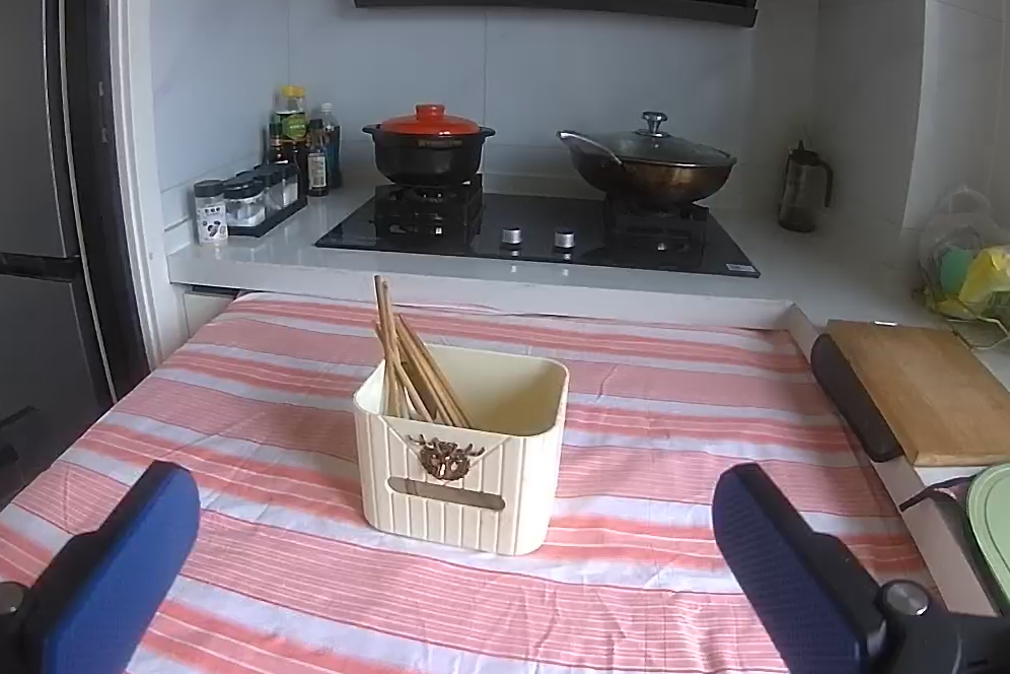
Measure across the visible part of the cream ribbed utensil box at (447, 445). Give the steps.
True size ≈ 15.6 cm
Endpoints: (357, 434), (557, 460)
Apparent size = √((557 − 357)² + (460 − 434)²) = 202 px
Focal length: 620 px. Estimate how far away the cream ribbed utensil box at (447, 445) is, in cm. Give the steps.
Depth = focal length × true size ÷ apparent size = 620 × 15.6 ÷ 202 = 47.9 cm
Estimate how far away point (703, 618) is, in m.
0.398
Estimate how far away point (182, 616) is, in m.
0.393
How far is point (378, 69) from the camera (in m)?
1.407
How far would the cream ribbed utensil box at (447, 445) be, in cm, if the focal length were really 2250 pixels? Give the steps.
Depth = focal length × true size ÷ apparent size = 2250 × 15.6 ÷ 202 = 173.8 cm
